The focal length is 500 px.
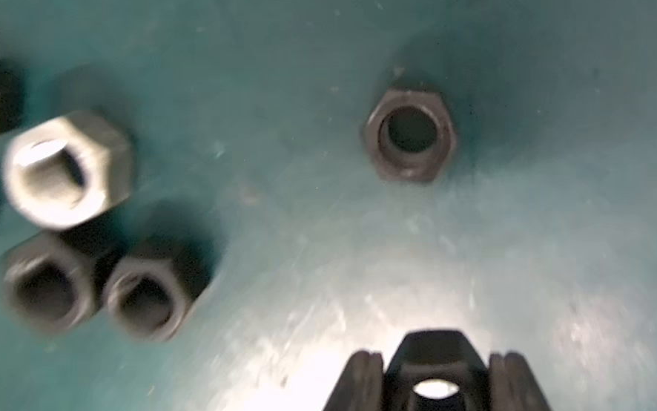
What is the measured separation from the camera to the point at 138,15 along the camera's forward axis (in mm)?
130

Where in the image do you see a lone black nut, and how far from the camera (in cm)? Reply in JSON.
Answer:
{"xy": [411, 135], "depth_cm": 12.1}

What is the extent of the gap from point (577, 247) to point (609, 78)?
42 millimetres

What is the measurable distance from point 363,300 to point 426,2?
7.6 cm

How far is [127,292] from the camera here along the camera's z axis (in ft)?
0.47

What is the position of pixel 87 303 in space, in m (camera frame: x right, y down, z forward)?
(-0.058, 0.021, 0.144)

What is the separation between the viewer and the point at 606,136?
0.12m

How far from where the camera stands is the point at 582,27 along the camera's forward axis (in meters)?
0.11

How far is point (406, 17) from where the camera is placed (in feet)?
0.38

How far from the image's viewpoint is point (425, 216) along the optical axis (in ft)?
0.43

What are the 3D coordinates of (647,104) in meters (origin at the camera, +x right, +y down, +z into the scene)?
(0.079, -0.022, 0.110)

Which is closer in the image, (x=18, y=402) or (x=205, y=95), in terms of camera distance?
(x=205, y=95)

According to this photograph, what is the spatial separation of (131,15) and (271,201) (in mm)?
56

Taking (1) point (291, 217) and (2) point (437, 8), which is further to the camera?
(1) point (291, 217)

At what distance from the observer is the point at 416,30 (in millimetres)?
116

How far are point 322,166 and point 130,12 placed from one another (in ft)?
0.20

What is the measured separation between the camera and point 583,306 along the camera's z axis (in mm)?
131

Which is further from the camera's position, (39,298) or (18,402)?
(18,402)
